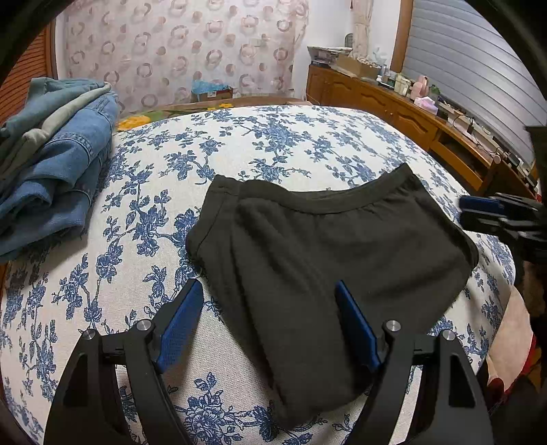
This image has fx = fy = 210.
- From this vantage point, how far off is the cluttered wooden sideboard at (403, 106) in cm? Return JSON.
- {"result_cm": 97.9}
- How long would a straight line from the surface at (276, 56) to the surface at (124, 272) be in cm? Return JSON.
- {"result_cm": 213.5}
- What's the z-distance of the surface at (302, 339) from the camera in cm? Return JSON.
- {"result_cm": 9.3}
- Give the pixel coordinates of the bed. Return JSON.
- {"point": [280, 144]}
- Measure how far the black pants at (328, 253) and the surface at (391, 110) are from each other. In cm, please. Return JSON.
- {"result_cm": 148.5}
